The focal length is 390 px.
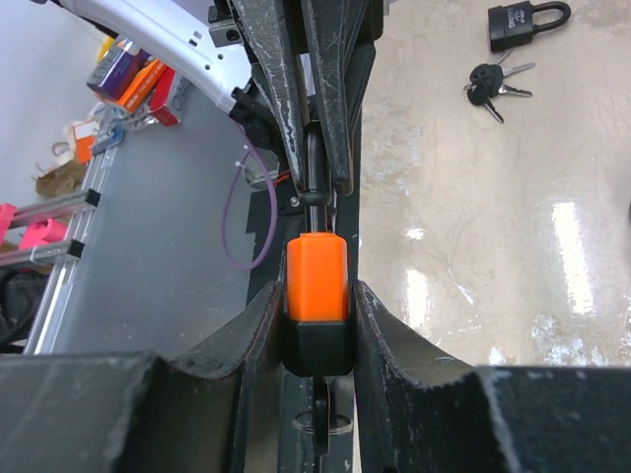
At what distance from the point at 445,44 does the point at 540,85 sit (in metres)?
0.149

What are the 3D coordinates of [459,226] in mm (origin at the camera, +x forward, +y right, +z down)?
(419, 148, -18)

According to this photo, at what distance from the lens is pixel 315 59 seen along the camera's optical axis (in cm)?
12.0

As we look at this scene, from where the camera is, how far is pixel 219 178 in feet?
2.021

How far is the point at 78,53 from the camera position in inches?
95.37

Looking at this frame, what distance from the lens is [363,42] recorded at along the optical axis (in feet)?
0.537

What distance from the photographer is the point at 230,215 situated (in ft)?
1.883

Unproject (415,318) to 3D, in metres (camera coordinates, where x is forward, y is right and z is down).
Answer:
(0.402, 0.096, 0.079)

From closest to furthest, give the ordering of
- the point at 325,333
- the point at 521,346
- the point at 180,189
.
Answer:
1. the point at 325,333
2. the point at 521,346
3. the point at 180,189

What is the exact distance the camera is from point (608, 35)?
16.70 inches

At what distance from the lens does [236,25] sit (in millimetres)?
169

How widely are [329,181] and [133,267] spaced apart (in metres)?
0.593

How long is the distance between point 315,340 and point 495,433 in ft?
0.270

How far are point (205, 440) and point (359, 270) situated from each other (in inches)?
15.93

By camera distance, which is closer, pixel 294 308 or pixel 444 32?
pixel 294 308

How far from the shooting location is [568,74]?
1.405 ft

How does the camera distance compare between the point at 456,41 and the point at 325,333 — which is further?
the point at 456,41

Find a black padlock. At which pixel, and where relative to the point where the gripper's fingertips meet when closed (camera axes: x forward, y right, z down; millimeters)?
(526, 21), offset (302, 242, -279)
